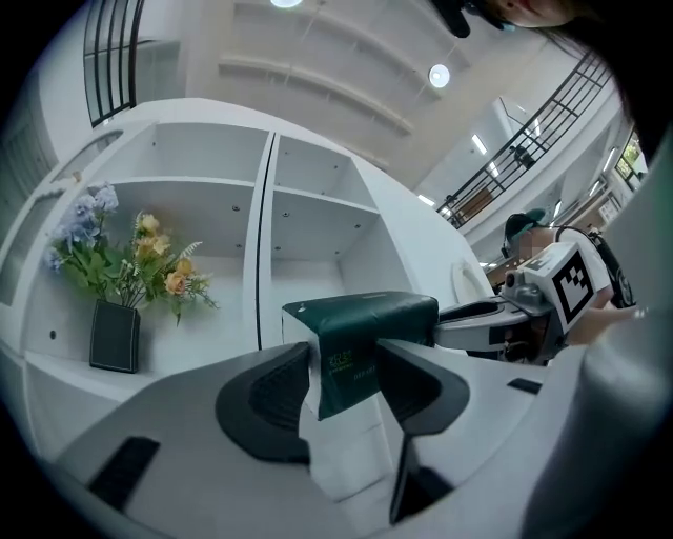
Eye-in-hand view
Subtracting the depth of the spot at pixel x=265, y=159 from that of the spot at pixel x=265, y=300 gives -0.128 m.
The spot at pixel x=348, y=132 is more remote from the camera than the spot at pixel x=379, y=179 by 2.124 m.
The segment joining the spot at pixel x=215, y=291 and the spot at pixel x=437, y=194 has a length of 6.015 m.
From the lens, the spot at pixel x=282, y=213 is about 0.320 m away.
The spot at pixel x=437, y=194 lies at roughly 4.486 m from the camera.
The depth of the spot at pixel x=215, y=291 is 0.346 m.
